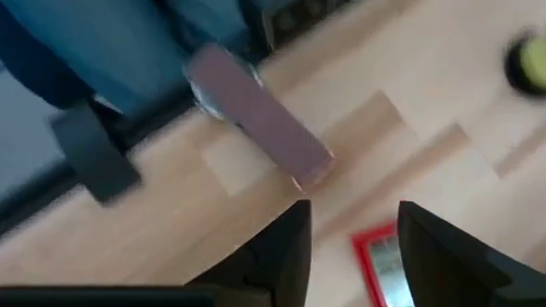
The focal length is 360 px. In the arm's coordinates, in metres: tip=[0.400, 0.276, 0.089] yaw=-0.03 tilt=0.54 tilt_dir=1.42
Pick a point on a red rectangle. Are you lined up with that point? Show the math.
Red rectangle: at (388, 268)
Where the gripper would land: (328, 219)
Offset right in the picture ≈ 0.031 m
Offset up in the picture ≈ -0.025 m
Picture right, in the arm's axes = (cos(yaw), sin(yaw)) = (cos(-0.03), sin(-0.03)) = (1.000, -0.030)
Picture up, in the arm's axes = (-sin(yaw), cos(yaw)) = (0.030, 1.000)
Move = offset right · picture right + offset up · picture up = 0.031 · (1.000, -0.030) + (-0.025) · (0.030, 1.000) = (0.030, -0.026) m
Target = tip + move = (0.400, 0.276) + (0.030, -0.026) = (0.430, 0.250) m
Distance to move = √(0.030² + (-0.026)²) = 0.040 m
Lined up (within 0.02 m)? 0.040 ≥ 0.02, so no
